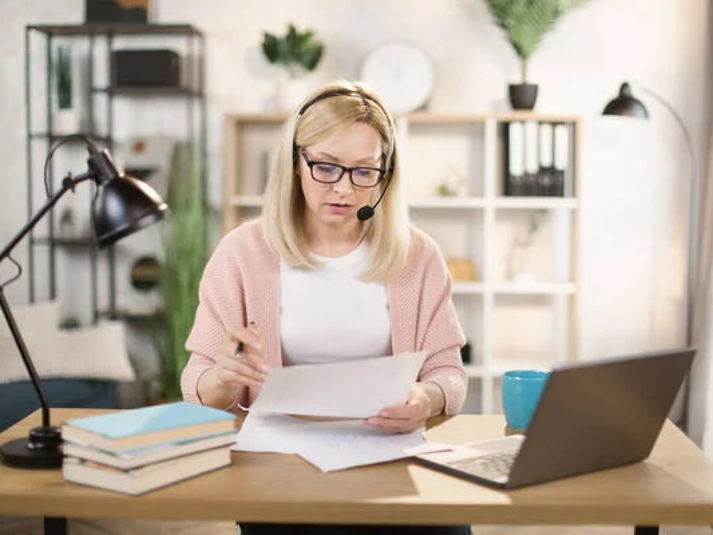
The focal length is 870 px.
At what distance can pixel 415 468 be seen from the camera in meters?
1.25

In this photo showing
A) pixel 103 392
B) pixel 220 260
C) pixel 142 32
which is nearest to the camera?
pixel 220 260

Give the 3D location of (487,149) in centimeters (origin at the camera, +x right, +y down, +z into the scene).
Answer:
(61, -55, 403)

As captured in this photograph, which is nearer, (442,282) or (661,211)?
(442,282)

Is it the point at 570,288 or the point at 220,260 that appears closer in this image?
the point at 220,260

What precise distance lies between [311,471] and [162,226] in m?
3.15

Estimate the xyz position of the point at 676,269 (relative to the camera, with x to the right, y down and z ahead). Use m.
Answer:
(1.57, 0.01, 4.25)

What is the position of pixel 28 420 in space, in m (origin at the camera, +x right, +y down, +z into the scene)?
(-0.57, 0.26, 1.52)

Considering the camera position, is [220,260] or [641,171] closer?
[220,260]

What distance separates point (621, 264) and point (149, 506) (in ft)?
11.6

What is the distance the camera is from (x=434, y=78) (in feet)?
13.7

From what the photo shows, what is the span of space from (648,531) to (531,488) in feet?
1.29

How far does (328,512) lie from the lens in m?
1.10

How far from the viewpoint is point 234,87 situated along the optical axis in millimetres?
4356

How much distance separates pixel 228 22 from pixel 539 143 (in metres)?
1.65

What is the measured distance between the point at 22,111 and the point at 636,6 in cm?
309

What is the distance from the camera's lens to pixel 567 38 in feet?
13.8

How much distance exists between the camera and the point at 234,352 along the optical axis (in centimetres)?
138

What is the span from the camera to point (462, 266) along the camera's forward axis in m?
4.14

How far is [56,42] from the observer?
4397 millimetres

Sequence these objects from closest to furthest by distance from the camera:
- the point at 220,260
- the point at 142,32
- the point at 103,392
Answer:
the point at 220,260 → the point at 103,392 → the point at 142,32

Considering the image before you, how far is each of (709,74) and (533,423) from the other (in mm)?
3601

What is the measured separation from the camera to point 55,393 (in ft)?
11.6
